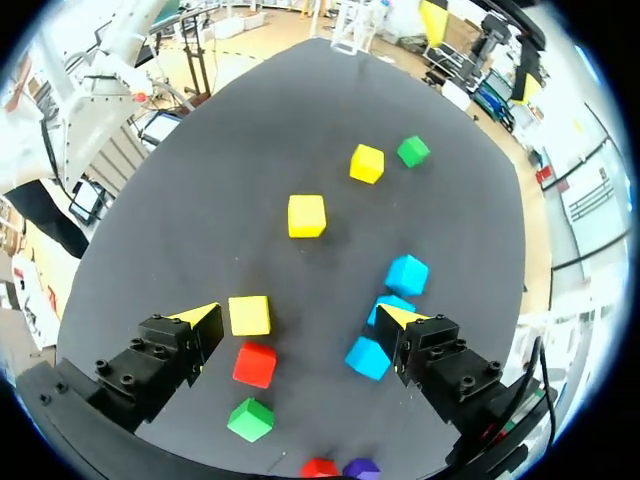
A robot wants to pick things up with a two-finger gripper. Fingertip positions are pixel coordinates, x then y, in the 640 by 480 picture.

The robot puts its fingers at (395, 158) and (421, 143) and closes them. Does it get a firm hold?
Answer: Yes

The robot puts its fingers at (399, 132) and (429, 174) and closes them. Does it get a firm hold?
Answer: Yes

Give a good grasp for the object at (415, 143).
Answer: [[399, 141], [420, 165]]

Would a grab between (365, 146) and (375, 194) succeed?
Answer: Yes

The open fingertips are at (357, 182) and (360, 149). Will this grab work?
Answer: Yes

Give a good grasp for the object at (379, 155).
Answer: [[349, 149], [375, 188]]

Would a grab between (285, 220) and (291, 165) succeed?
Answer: No

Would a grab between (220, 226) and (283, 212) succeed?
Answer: No

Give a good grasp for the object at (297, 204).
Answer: [[277, 220], [331, 221]]

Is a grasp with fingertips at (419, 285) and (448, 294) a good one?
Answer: No

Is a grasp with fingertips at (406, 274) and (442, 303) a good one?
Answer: No

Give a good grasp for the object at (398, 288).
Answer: [[384, 254], [421, 299]]

